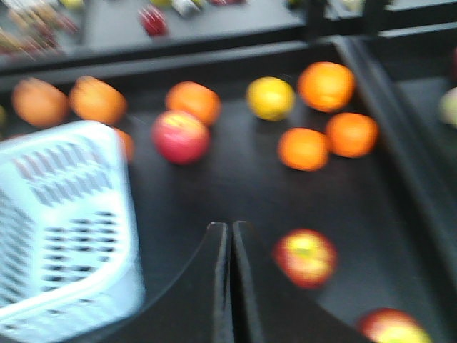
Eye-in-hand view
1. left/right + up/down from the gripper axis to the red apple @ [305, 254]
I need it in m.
Right 0.098m, then down 0.190m.
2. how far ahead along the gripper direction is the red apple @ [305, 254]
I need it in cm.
26.4cm.
